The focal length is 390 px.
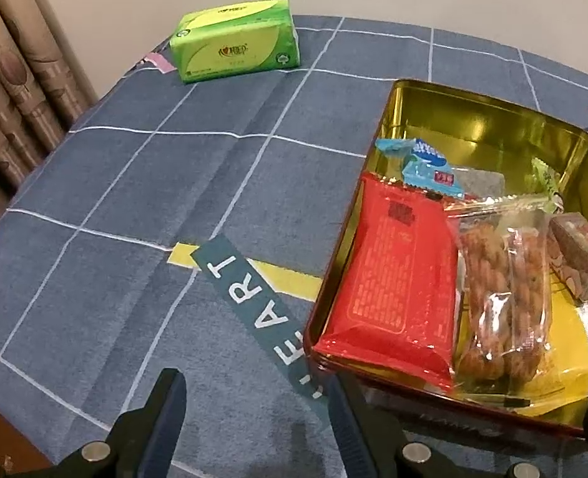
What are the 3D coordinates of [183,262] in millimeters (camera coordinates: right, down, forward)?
(-73, 15, 246)

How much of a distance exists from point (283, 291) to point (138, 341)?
9.4 centimetres

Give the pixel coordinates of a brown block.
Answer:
[587,254]

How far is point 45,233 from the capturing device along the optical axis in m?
0.28

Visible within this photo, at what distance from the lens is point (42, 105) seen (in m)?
0.66

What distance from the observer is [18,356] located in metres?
0.21

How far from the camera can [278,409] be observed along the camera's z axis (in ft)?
0.60

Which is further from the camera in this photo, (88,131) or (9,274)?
(88,131)

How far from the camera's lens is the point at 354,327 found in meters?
0.15

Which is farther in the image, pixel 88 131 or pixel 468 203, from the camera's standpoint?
pixel 88 131

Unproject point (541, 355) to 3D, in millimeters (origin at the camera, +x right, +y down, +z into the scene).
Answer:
(109, 47, 135)

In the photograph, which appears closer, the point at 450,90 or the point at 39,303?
the point at 39,303

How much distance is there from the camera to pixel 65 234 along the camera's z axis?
0.28 m

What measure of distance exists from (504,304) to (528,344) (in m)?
0.02

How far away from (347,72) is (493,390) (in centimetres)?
33.9

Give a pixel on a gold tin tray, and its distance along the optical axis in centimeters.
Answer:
(487, 120), 27.5 centimeters

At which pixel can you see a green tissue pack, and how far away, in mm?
[234, 42], 363 mm

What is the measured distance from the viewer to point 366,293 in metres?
0.16

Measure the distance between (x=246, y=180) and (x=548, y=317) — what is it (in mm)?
223

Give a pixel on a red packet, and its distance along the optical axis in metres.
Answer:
(393, 282), 0.164 metres

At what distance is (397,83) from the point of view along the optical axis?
27.6 centimetres
